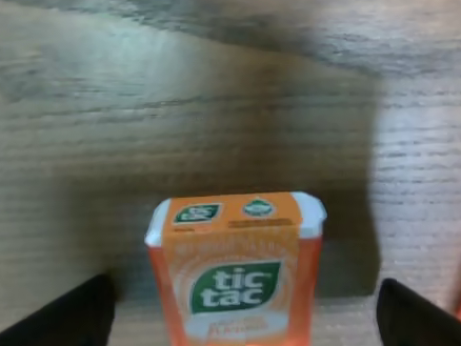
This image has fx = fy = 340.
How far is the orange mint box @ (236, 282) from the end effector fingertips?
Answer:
25 mm
